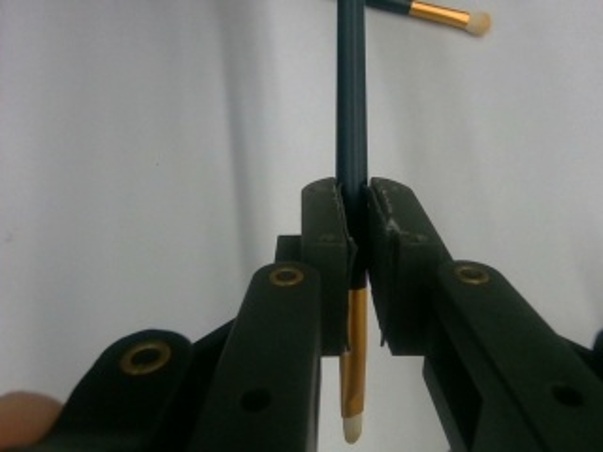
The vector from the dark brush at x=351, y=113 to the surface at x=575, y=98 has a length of 0.192 m.
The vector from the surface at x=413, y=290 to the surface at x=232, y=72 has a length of 0.169 m.
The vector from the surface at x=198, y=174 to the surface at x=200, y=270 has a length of 0.045 m.
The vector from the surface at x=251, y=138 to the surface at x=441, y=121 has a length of 0.101 m.
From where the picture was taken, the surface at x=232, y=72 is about 0.210 m away.
